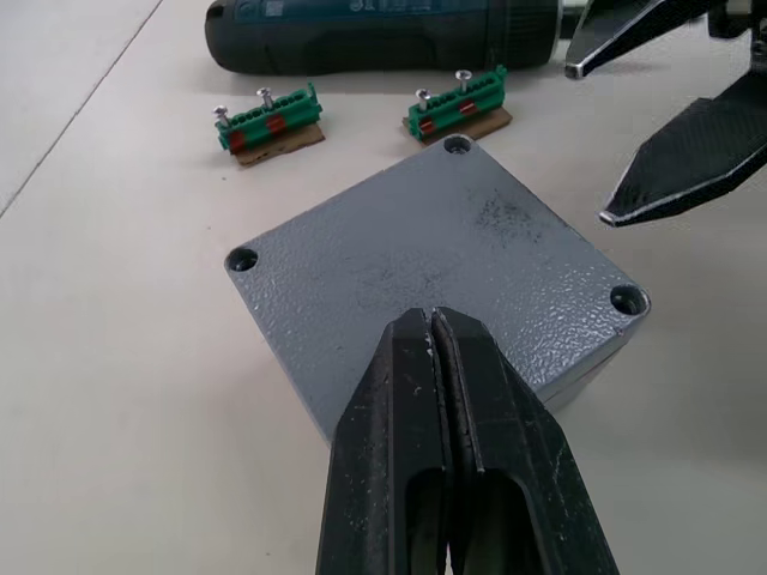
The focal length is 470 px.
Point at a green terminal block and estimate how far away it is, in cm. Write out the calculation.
Pixel: (481, 95)
Opposite edges: (407, 119), (503, 79)
Apparent size = sqrt((503 - 407)**2 + (119 - 79)**2) = 104 px
True size ~ 4.4 cm
Distance from the camera = focal length * true size / apparent size = 470 * 4.4 / 104 = 19.9 cm
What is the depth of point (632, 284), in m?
0.107
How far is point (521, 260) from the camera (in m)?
0.114
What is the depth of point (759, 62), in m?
0.125
